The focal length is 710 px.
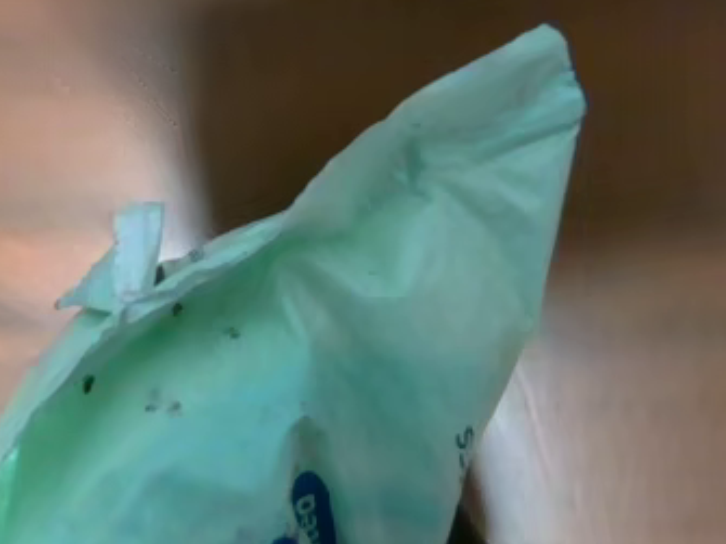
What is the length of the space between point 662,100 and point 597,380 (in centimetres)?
4.4

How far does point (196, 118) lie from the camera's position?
0.099 meters

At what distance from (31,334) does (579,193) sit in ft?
0.306

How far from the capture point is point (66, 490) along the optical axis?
61mm

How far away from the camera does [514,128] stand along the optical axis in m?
0.079

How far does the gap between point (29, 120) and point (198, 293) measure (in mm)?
51

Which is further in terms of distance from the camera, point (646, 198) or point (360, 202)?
point (646, 198)

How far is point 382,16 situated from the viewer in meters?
0.091

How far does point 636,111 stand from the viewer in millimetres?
94

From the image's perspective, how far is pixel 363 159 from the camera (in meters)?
0.078

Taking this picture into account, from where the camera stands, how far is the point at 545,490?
12.4 centimetres

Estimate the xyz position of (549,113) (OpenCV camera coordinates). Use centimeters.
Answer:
(2.1, -1.8, 8.0)

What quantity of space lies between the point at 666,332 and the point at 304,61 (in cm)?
6.6

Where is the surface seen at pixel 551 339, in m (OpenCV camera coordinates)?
(0.029, 0.010, 0.110)

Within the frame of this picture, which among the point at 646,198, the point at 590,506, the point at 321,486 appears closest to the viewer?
the point at 321,486

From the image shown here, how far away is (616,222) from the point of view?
0.101 metres

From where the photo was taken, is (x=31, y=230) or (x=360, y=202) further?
(x=31, y=230)

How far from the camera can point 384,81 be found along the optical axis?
0.310 feet

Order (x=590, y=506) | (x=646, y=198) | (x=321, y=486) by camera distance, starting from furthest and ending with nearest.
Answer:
1. (x=590, y=506)
2. (x=646, y=198)
3. (x=321, y=486)

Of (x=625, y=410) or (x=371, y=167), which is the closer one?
(x=371, y=167)

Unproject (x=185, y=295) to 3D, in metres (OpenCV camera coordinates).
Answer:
(-0.018, 0.002, 0.071)

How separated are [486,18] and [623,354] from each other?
5.4 centimetres
